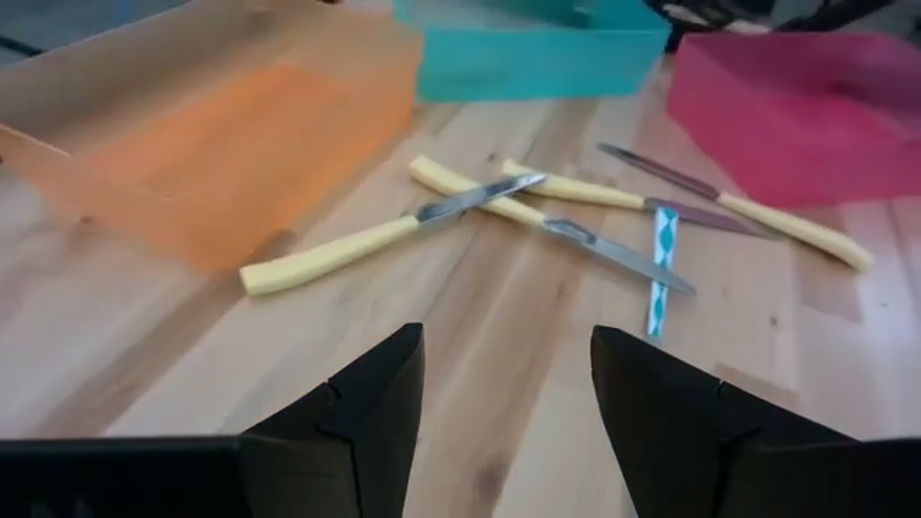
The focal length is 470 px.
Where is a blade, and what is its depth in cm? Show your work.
Location: (612, 251)
Edges: (547, 220), (693, 288)
Size in pixels = sqrt((693 - 547)**2 + (288 - 220)**2) = 161 px
True size ~ 10.4 cm
Distance from the camera = focal length * true size / size in pixels = 470 * 10.4 / 161 = 30.4 cm
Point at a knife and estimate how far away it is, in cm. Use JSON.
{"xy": [274, 275], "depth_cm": 26.9}
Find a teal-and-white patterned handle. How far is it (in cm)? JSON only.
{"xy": [667, 216], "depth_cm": 33.7}
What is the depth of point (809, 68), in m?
0.49
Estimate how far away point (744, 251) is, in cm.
33.4
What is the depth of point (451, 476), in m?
0.21
